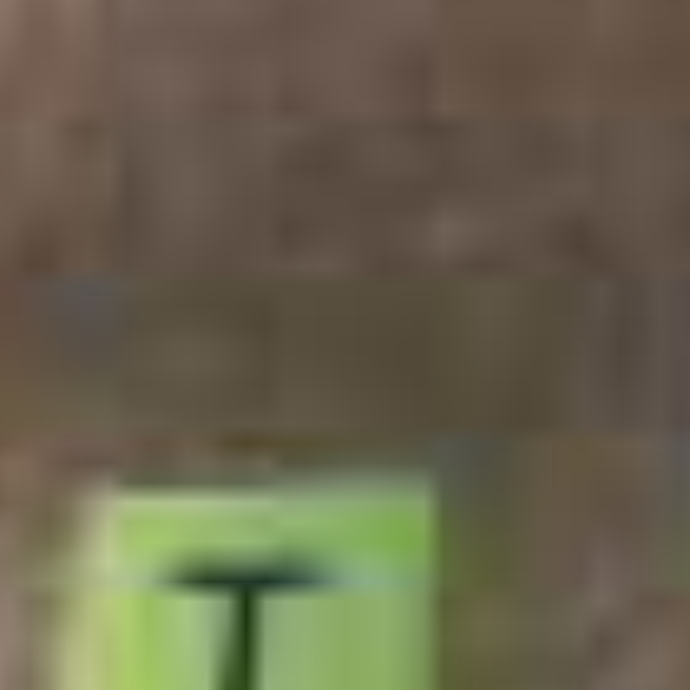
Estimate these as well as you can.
What is the depth value of point (x=581, y=443)?
1) 0.151 m 2) 0.238 m 3) 0.096 m 4) 0.061 m
-> 2) 0.238 m
Calculate the distance from point (x=404, y=167) to point (x=384, y=542).
1) 0.057 m 2) 0.086 m 3) 0.038 m
-> 2) 0.086 m
Which is the more faraway one, point (x=167, y=9) or point (x=285, y=384)?
1) point (x=285, y=384) 2) point (x=167, y=9)
-> 2) point (x=167, y=9)
Camera-to-point (x=404, y=167) range?
1) 0.562 m 2) 0.268 m
-> 2) 0.268 m
How far does the camera sit from point (x=108, y=463)?
1) 0.421 m 2) 0.245 m 3) 0.143 m
-> 2) 0.245 m
In terms of distance from the camera, does point (x=581, y=542) exceed point (x=384, y=542)?
1) Yes 2) No
-> 1) Yes
Calculate the distance from point (x=285, y=384) to point (x=581, y=542).
1) 0.042 m 2) 0.021 m 3) 0.086 m
-> 1) 0.042 m
